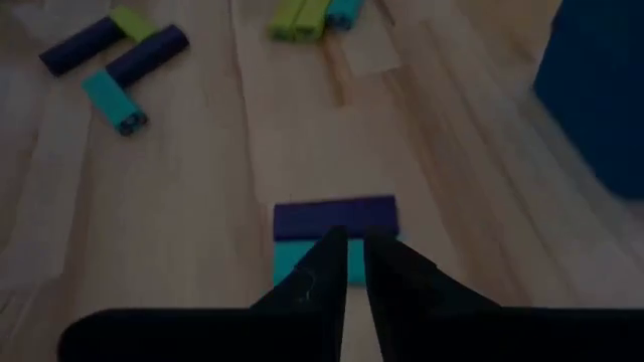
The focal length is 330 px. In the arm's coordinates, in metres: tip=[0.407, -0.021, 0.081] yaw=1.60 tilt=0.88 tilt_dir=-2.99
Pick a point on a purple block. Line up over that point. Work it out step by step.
Purple block: at (303, 220)
Going straight down, the gripper lands at: (367, 292)
Gap right in the picture ≈ -0.036 m
Gap up in the picture ≈ 0.040 m
Picture right, in the arm's axes = (cos(yaw), sin(yaw)) = (cos(1.60), sin(1.60)) = (-0.029, 1.000)
Picture up, in the arm's axes = (-sin(yaw), cos(yaw)) = (-1.000, -0.029)
Move = gap right · picture right + gap up · picture up = -0.036 · (-0.029, 1.000) + 0.040 · (-1.000, -0.029) = (-0.039, -0.037) m
Target = tip + move = (0.407, -0.021) + (-0.039, -0.037) = (0.368, -0.058) m
Length of the move = √((-0.039)² + (-0.037)²) = 0.054 m
Lined up before the move (within 0.02 m)? 0.054 ≥ 0.02, so no
